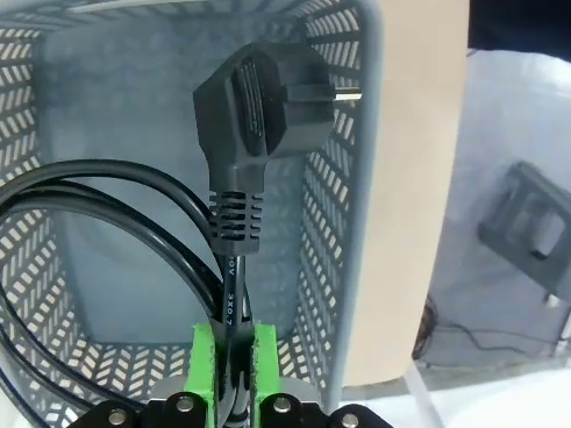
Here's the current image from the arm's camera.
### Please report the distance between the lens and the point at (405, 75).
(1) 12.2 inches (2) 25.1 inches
(1) 12.2 inches

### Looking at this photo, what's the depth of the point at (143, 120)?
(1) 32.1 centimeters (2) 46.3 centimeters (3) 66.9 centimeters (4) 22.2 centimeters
(1) 32.1 centimeters

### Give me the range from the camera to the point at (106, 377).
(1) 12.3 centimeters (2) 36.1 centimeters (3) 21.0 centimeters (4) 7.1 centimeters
(2) 36.1 centimeters

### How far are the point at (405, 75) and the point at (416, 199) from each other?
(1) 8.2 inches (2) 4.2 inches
(2) 4.2 inches

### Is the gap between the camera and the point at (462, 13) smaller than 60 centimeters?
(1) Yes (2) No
(1) Yes

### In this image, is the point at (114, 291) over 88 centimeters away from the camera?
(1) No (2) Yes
(1) No

